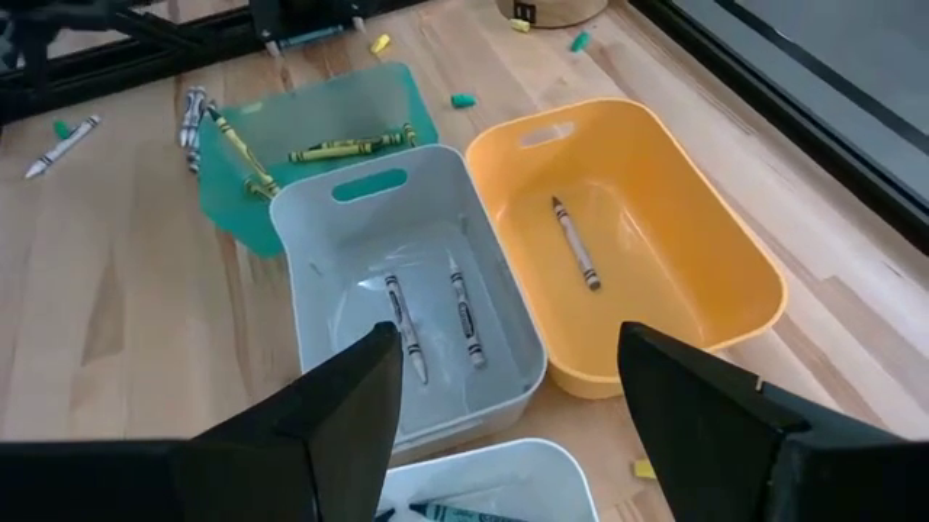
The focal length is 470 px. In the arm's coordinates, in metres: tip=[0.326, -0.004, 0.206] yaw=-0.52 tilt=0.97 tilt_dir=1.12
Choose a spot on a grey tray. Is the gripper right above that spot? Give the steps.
Grey tray: pixel (392, 254)
Going straight down, the gripper lands at: (526, 483)
Gap right in the picture ≈ -0.099 m
Gap up in the picture ≈ 0.176 m
Picture right, in the arm's axes = (cos(yaw), sin(yaw)) = (cos(-0.52), sin(-0.52)) = (0.868, -0.497)
Picture up, in the arm's axes = (-sin(yaw), cos(yaw)) = (0.497, 0.868)
Move = gap right · picture right + gap up · picture up = -0.099 · (0.868, -0.497) + 0.176 · (0.497, 0.868) = (0.002, 0.202) m
Target = tip + move = (0.326, -0.004) + (0.002, 0.202) = (0.328, 0.198) m
Length of the move = √(0.002² + 0.202²) = 0.202 m
Lined up (within 0.02 m)? 0.202 ≥ 0.02, so no
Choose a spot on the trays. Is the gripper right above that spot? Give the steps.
Trays: pixel (434, 248)
Going straight down, the gripper lands at: (526, 483)
Gap right in the picture ≈ -0.064 m
Gap up in the picture ≈ 0.181 m
Picture right, in the arm's axes = (cos(yaw), sin(yaw)) = (cos(-0.52), sin(-0.52)) = (0.868, -0.497)
Picture up, in the arm's axes = (-sin(yaw), cos(yaw)) = (0.497, 0.868)
Move = gap right · picture right + gap up · picture up = -0.064 · (0.868, -0.497) + 0.181 · (0.497, 0.868) = (0.034, 0.189) m
Target = tip + move = (0.326, -0.004) + (0.034, 0.189) = (0.360, 0.185) m
Length of the move = √(0.034² + 0.189²) = 0.192 m
Lined up (within 0.02 m)? 0.192 ≥ 0.02, so no
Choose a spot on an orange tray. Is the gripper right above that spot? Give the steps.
Orange tray: pixel (637, 231)
Going straight down, the gripper lands at: (526, 483)
Gap right in the picture ≈ 0.100 m
Gap up in the picture ≈ 0.189 m
Picture right, in the arm's axes = (cos(yaw), sin(yaw)) = (cos(-0.52), sin(-0.52)) = (0.868, -0.497)
Picture up, in the arm's axes = (-sin(yaw), cos(yaw)) = (0.497, 0.868)
Move = gap right · picture right + gap up · picture up = 0.100 · (0.868, -0.497) + 0.189 · (0.497, 0.868) = (0.181, 0.114) m
Target = tip + move = (0.326, -0.004) + (0.181, 0.114) = (0.507, 0.110) m
Length of the move = √(0.181² + 0.114²) = 0.214 m
Lined up (within 0.02 m)? 0.214 ≥ 0.02, so no
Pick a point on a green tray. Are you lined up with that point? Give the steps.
Green tray: pixel (314, 123)
Going straight down, the gripper lands at: (526, 483)
Gap right in the picture ≈ -0.181 m
Gap up in the picture ≈ 0.311 m
Picture right, in the arm's axes = (cos(yaw), sin(yaw)) = (cos(-0.52), sin(-0.52)) = (0.868, -0.497)
Picture up, in the arm's axes = (-sin(yaw), cos(yaw)) = (0.497, 0.868)
Move = gap right · picture right + gap up · picture up = -0.181 · (0.868, -0.497) + 0.311 · (0.497, 0.868) = (-0.003, 0.360) m
Target = tip + move = (0.326, -0.004) + (-0.003, 0.360) = (0.323, 0.356) m
Length of the move = √((-0.003)² + 0.360²) = 0.360 m
Lined up (within 0.02 m)? 0.360 ≥ 0.02, so no
